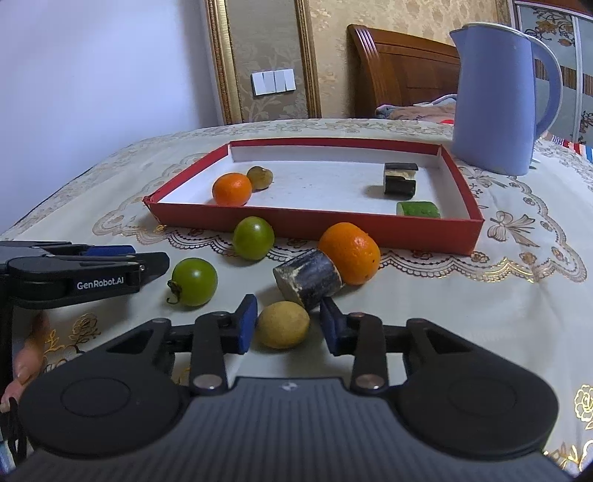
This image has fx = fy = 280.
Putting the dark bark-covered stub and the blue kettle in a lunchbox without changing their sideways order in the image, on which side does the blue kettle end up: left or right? Right
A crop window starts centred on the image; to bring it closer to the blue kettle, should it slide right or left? Right
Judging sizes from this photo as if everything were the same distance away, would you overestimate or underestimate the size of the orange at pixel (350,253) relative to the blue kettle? Overestimate
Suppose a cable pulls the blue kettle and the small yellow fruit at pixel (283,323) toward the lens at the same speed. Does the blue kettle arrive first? No
